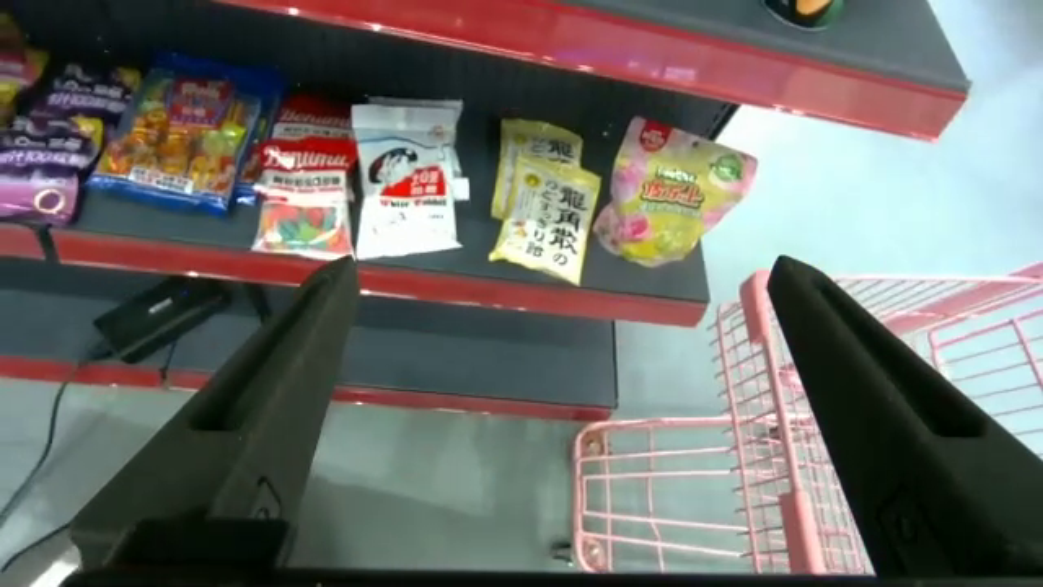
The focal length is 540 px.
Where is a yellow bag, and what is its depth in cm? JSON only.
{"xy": [541, 243], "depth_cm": 75.2}
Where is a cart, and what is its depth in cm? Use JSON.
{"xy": [708, 496], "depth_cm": 115.7}
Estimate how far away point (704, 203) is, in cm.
69.7
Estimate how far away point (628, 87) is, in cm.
81.0
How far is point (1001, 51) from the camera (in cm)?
225.9
